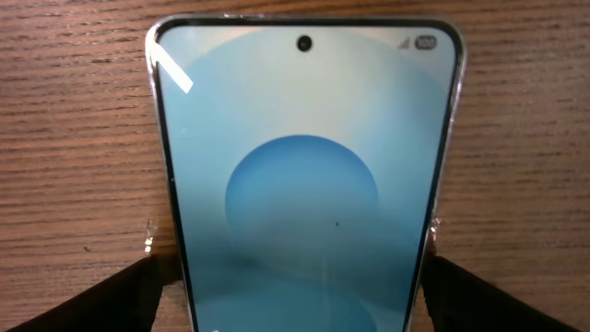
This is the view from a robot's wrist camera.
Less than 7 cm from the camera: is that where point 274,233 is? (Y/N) N
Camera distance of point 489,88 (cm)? 7.6
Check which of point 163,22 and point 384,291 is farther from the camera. point 384,291
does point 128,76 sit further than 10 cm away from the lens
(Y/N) N
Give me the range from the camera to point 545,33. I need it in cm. 7.2
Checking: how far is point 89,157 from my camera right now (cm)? 8.3
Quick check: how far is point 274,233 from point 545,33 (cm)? 8.5
